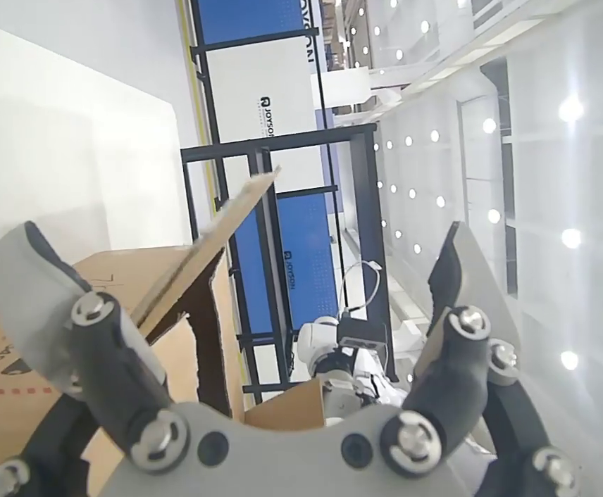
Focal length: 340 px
The z-distance from the camera to the spot at pixel (x=89, y=17) is 1.41 m.
The segment joining the spot at pixel (x=39, y=263) and the spot at pixel (x=89, y=17) has a length of 1.97 m.
The estimated depth of the spot at pixel (x=410, y=231) from the camera is 6.48 m.
